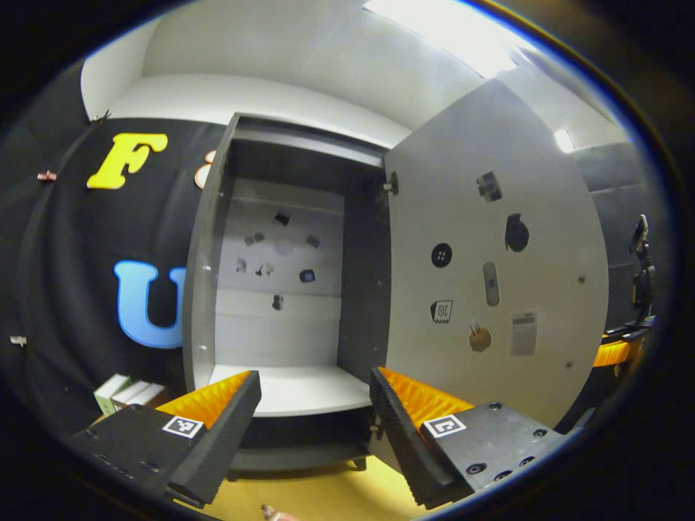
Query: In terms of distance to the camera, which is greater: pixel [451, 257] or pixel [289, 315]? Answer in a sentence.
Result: It would be pixel [289, 315].
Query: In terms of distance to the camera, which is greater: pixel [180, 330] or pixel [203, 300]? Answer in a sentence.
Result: It would be pixel [180, 330].
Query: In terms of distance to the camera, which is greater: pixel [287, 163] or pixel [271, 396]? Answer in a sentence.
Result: It would be pixel [287, 163].
